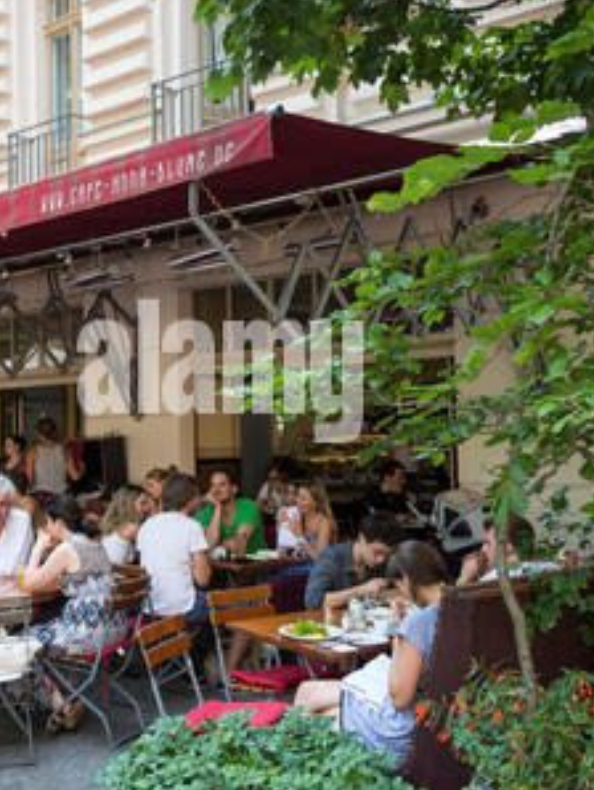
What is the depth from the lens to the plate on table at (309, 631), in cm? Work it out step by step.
Edges: (279, 628), (339, 634)
Real span across the line of sight: about 33.0 cm
Span in pixels = sqrt((339 - 279)^2 + (634 - 628)^2) = 60 px
Focal length: about 1020 px
Distance = focal length * real span / span in pixels = 1020 * 33.0 / 60 = 561.0 cm
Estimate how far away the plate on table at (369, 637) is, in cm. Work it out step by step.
Edges: (349, 639), (389, 637)
Real span across the line of sight: about 21.3 cm
Span in pixels = sqrt((389 - 349)^2 + (639 - 637)^2) = 40 px
Distance = focal length * real span / span in pixels = 1020 * 21.3 / 40 = 543.1 cm
